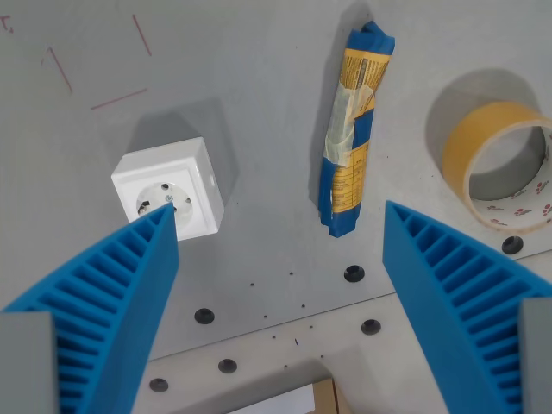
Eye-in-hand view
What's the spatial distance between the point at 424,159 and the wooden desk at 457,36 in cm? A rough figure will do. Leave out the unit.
Not in frame
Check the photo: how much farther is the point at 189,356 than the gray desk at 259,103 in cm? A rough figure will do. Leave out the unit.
10
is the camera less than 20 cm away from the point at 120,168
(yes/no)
No
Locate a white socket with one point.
171,190
